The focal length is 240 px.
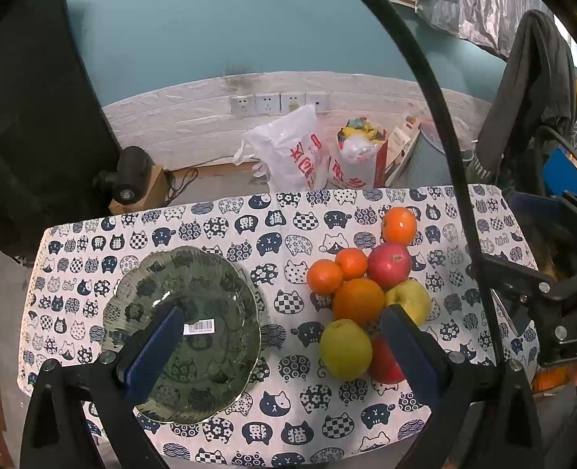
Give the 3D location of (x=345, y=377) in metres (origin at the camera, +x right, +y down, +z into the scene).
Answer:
(0.066, 0.161, 0.236)

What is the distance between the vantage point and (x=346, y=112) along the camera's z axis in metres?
0.797

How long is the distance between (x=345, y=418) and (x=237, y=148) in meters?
0.912

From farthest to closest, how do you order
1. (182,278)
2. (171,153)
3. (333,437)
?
(171,153)
(182,278)
(333,437)

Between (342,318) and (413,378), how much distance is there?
0.704 ft

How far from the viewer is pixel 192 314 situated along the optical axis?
0.325 m

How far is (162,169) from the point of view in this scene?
0.881 m

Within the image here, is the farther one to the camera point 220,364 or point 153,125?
point 153,125

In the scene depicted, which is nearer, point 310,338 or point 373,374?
point 373,374

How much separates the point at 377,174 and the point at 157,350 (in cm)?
80.4

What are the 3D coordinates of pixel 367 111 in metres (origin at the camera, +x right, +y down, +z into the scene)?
(0.300, -0.460, 0.792)

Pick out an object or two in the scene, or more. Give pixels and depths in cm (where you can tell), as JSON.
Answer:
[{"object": "green glass plate", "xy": [144, 286]}, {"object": "table", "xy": [242, 440], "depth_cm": 21.6}]

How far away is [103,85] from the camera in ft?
1.795

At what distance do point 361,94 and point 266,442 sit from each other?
95.6 centimetres

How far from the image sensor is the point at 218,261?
0.318 metres

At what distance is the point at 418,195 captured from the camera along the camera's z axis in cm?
42.1

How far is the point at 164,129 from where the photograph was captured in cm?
77.3

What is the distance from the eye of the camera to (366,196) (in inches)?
16.19
